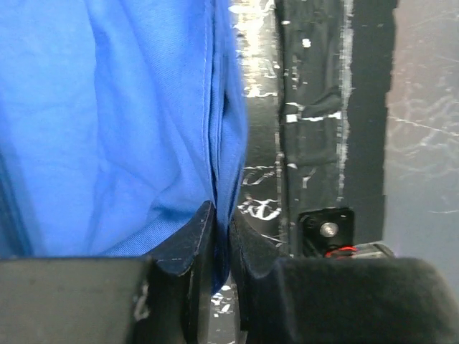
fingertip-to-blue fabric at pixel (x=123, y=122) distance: 6 inches
